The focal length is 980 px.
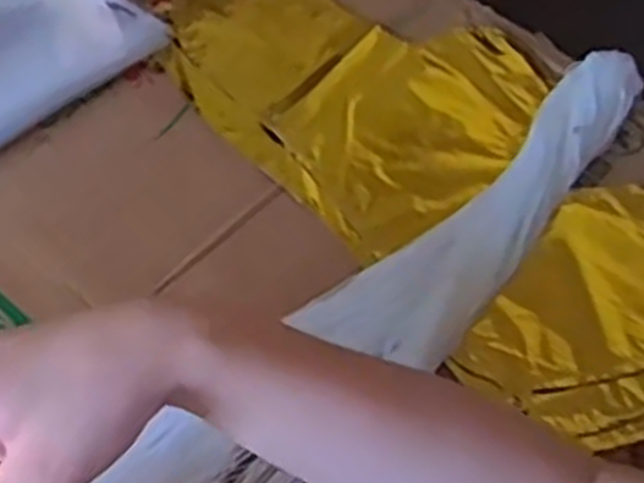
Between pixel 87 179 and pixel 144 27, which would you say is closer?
pixel 87 179

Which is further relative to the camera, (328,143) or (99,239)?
(328,143)

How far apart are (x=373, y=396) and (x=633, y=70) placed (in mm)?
396

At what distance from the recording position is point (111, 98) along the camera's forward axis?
61.4cm

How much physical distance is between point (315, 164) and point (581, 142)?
169 mm

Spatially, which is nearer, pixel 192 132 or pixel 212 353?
pixel 212 353

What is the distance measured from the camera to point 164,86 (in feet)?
2.034

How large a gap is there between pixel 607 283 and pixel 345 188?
162 millimetres

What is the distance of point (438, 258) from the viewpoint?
54.5 centimetres

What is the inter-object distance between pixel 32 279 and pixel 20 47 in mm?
180

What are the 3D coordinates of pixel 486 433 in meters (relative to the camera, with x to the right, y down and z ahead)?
(0.066, 0.077, 0.404)

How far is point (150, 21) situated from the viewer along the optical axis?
2.089 ft

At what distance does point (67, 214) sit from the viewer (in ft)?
1.809

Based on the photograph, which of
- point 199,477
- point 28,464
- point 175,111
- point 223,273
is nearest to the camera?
point 28,464

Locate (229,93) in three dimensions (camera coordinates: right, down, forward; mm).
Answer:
(-60, -95, 627)

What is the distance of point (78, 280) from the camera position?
525mm

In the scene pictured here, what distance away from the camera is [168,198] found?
563 millimetres

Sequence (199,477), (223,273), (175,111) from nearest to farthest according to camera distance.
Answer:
(199,477) → (223,273) → (175,111)

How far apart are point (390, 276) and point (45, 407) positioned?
26.1 centimetres

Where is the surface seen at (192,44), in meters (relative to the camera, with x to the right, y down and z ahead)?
(-0.087, -0.132, 0.649)

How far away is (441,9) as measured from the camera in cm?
70.8

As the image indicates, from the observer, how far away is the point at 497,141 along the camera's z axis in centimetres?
64.7

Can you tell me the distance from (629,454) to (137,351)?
0.303m
